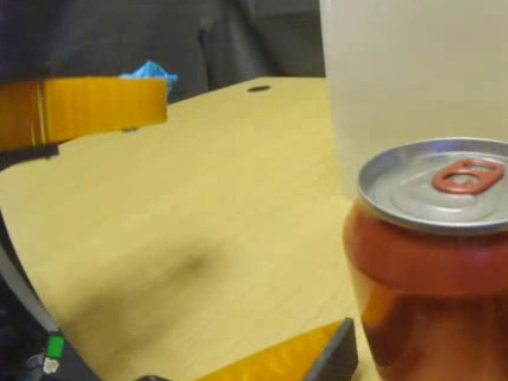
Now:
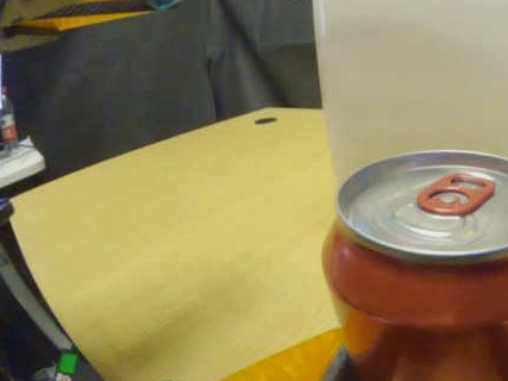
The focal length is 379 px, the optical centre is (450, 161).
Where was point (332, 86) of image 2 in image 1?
[334, 38]
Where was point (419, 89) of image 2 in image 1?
[425, 37]
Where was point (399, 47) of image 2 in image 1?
out of view
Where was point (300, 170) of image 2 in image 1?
[293, 135]
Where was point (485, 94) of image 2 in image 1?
[496, 42]
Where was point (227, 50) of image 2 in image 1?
[221, 21]
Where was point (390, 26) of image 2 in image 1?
out of view
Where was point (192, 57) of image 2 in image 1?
[184, 29]
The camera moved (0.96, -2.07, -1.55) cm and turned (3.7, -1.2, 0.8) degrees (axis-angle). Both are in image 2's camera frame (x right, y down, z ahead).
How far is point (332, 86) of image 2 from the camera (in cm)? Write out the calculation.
Match in image 1: (334, 38)
Lens distortion: too large to triangulate
Estimated depth ≈ 28.9 cm
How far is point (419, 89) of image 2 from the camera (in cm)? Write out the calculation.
Match in image 1: (425, 37)
Lens distortion: too large to triangulate
Estimated depth ≈ 26.5 cm
